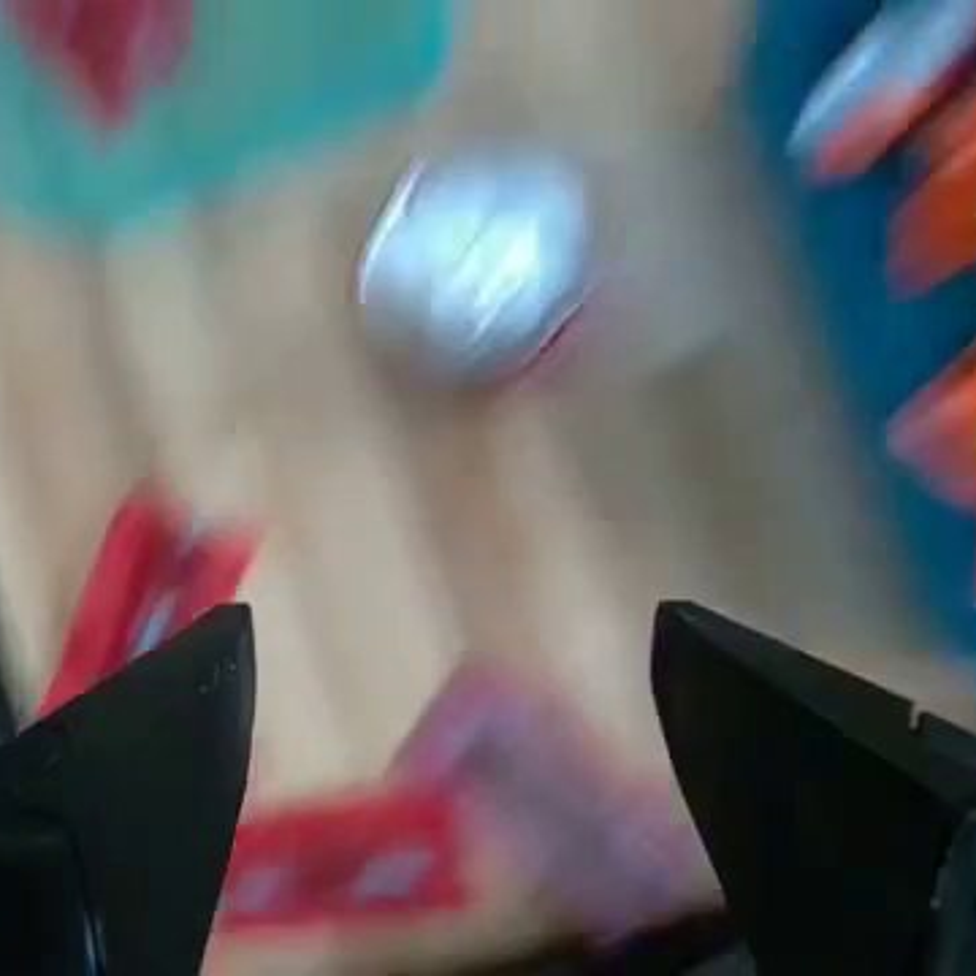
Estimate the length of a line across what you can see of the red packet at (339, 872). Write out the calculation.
Real span ≈ 5.0 cm
Endpoints: (333, 804), (344, 925)
Span in the image = sqrt((344 - 333)^2 + (925 - 804)^2) = 121 px
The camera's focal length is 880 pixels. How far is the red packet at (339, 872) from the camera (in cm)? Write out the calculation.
Distance = focal length * real span / span in the image = 880 * 5.0 / 121 = 36.4 cm
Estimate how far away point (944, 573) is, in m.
0.311
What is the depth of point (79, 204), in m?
0.370
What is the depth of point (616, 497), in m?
0.340
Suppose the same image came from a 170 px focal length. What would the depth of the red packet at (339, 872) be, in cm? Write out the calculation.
Distance = focal length * real span / span in the image = 170 * 5.0 / 121 = 7.0 cm
